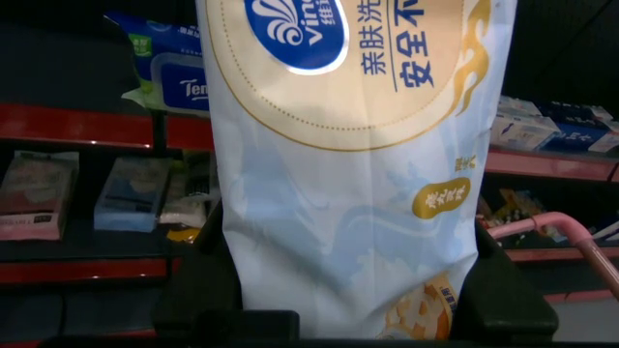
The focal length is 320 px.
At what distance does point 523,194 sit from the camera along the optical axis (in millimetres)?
1078

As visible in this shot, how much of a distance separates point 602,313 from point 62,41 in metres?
2.149

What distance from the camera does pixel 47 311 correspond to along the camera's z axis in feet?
2.935

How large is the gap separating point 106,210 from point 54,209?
0.092m

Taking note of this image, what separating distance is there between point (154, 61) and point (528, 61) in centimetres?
89.6

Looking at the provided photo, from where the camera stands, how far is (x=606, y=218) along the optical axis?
3.438ft

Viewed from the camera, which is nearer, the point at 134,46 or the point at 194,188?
the point at 134,46

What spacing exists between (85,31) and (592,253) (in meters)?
0.831

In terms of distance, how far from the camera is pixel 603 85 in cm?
91.5

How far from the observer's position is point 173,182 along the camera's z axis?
0.744m

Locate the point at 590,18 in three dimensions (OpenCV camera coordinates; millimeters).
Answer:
(681, -369, 756)

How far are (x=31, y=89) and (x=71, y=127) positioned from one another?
0.187 ft

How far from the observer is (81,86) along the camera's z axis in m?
0.385

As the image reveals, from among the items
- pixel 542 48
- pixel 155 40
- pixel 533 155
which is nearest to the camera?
pixel 155 40

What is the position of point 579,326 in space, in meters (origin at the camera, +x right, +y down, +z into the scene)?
(1.227, 0.669, 1.418)

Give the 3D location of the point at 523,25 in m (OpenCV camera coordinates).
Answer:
(0.511, -0.345, 0.736)

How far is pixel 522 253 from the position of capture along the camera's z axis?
3.099 feet

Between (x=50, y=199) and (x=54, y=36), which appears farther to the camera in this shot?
(x=50, y=199)

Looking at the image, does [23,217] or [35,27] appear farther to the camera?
[23,217]

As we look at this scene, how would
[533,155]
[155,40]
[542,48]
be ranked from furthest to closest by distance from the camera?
[542,48]
[533,155]
[155,40]

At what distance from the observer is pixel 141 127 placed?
38.6cm

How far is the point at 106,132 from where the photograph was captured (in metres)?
0.380

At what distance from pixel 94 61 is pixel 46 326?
83.5 centimetres
